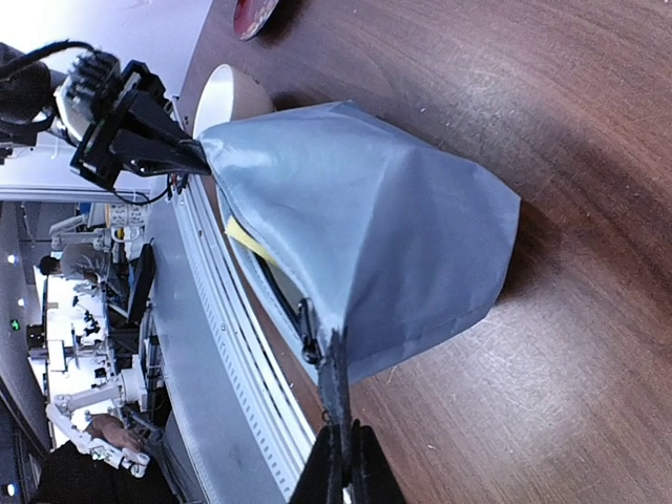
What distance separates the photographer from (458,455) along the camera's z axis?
0.190 m

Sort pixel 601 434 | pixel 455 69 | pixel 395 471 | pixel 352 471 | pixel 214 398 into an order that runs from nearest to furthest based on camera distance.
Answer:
pixel 352 471
pixel 601 434
pixel 455 69
pixel 395 471
pixel 214 398

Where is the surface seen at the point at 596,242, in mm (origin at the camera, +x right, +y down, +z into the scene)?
(118, -4, 136)

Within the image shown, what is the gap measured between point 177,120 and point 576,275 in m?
0.776

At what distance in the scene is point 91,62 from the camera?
14.3 centimetres

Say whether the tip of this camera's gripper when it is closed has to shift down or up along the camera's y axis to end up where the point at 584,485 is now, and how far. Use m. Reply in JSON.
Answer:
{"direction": "down", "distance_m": 0.068}

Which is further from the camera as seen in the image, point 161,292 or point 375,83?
point 161,292

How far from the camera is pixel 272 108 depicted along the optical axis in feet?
1.084

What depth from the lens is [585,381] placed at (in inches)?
5.37

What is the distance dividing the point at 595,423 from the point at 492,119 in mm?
169

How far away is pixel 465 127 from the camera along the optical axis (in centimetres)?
18.9

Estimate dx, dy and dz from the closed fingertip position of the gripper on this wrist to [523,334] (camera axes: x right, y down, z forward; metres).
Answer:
(0.092, -0.011, 0.072)

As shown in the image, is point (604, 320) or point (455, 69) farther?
point (455, 69)

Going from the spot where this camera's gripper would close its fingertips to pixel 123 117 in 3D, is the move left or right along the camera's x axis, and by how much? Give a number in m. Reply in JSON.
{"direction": "left", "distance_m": 0.162}

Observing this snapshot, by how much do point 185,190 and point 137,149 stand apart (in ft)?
1.323

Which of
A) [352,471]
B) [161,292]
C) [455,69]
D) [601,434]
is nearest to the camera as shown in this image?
[352,471]

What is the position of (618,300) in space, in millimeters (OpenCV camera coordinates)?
(126, 23, 126)

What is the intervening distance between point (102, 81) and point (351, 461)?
215mm

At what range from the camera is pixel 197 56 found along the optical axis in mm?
607

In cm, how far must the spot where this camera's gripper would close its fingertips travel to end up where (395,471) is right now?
18.0

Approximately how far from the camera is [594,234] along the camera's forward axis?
0.447 feet

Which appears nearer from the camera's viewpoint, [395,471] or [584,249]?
[584,249]

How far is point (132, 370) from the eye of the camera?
967 millimetres

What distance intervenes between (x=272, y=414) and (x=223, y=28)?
59.3cm

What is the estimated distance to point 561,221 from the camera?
0.149m

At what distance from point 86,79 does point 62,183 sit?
67.9cm

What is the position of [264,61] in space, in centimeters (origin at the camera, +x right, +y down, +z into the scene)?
(-9.3, -22.6, 38.1)
